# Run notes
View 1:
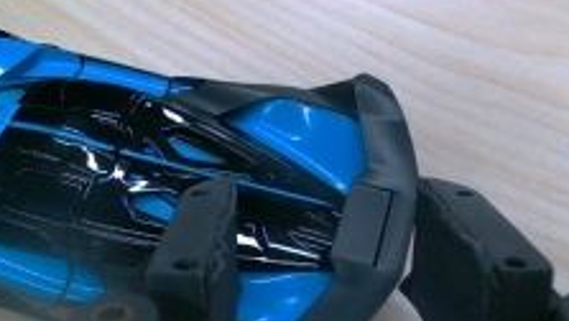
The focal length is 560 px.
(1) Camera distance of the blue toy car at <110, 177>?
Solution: 10.4 cm
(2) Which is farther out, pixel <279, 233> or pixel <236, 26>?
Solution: pixel <236, 26>
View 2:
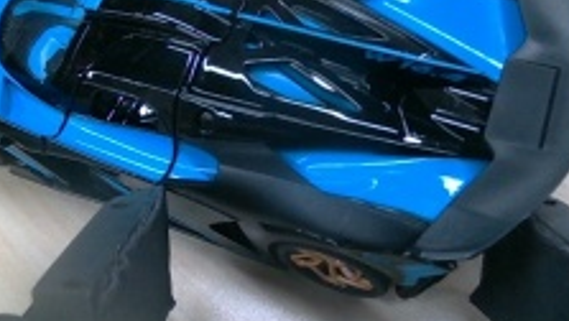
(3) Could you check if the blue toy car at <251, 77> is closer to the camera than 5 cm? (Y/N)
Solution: N
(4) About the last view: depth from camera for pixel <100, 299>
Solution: 6.5 cm
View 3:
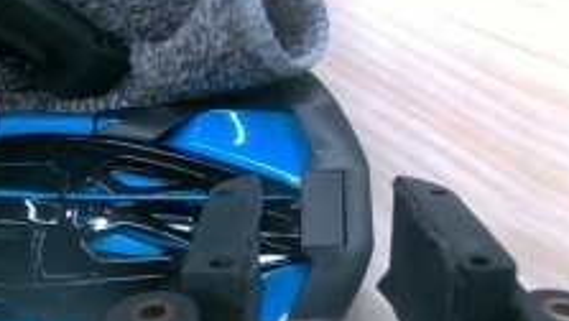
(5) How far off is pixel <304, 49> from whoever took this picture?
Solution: 12.5 cm
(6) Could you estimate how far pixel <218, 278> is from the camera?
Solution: 7.0 cm
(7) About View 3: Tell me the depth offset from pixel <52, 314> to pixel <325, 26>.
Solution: 3.0 cm
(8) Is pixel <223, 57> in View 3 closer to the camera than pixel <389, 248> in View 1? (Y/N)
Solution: N
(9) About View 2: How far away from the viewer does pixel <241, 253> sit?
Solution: 11.1 cm
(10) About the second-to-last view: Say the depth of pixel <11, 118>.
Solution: 10.4 cm
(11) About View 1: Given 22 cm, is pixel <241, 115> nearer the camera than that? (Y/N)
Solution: Y
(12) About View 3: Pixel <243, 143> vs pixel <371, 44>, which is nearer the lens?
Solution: pixel <243, 143>
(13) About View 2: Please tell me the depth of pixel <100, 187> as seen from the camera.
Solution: 9.8 cm
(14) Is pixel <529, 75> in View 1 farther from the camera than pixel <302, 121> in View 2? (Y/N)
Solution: Y
